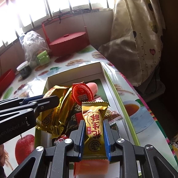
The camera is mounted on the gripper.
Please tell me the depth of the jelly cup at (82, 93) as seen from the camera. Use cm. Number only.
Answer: 16.9
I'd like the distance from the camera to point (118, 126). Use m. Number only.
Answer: 0.139
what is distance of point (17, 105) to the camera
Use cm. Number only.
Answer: 12.8
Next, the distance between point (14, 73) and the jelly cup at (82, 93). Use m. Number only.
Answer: 0.565
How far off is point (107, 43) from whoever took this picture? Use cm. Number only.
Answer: 62.4
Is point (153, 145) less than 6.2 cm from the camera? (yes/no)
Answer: no
